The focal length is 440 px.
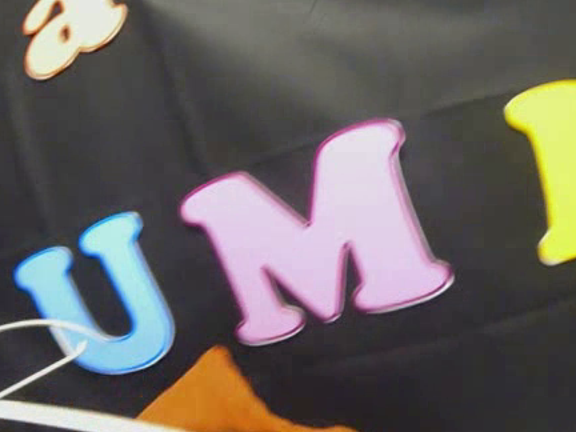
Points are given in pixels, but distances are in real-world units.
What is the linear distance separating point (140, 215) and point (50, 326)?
0.330 metres

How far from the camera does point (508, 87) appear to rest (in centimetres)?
54.2

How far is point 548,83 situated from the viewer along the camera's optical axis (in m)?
0.529

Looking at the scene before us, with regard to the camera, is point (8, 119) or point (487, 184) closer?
point (487, 184)

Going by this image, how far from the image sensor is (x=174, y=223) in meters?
0.646

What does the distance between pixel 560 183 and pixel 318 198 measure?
359 millimetres

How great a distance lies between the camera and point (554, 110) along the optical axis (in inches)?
20.45

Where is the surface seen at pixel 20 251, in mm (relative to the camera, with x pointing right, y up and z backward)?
(-512, -65, -700)

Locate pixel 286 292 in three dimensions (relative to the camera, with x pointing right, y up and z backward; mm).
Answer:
(-4, -128, -621)

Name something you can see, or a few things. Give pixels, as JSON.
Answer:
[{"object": "loaded hanger", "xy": [44, 414]}]

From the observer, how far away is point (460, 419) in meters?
0.595

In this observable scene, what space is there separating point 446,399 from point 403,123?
0.491 meters

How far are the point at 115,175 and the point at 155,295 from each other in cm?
23.1

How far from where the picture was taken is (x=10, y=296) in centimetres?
71.5

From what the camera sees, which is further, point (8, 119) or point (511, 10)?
point (8, 119)

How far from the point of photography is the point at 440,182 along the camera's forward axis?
0.566 metres

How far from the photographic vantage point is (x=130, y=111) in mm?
646
